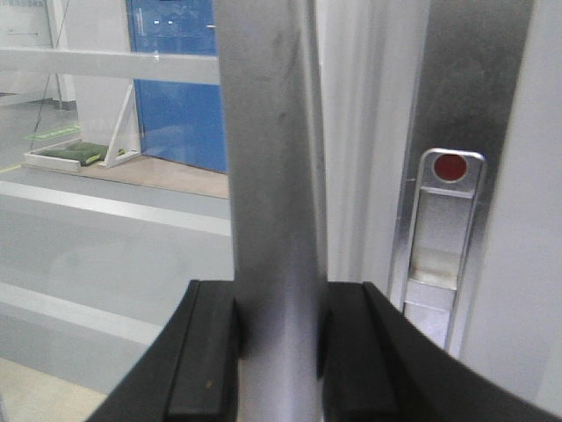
Q1. Work out which of the spot at (458,47) and the spot at (262,201) is closer to the camera. Tell me briefly.
A1. Going with the spot at (262,201).

Q2. Can you tell me which is farther away, the spot at (305,296) or the spot at (182,396)? Tell me briefly.
A2. The spot at (305,296) is the farther one.

Q3. What's the depth of the spot at (264,165) in this frame? Tell me briefly.
A3. It's roughly 8.4 centimetres from the lens.

Q4. Would you say the spot at (291,267) sits under 3.9 centimetres away from the camera? Yes or no?
A4. No.

Q5. i need the depth for the spot at (163,341)
Tell me briefly.
A5. 8.1 centimetres.

Q6. How far apart, point to point, are the spot at (305,296) and the spot at (163,341)? Tell me briefly.
A6. Looks like 2.8 centimetres.

Q7. Please determine how far apart the spot at (291,267) and the spot at (264,165) are. Tell me briefly.
A7. ~2.1 centimetres

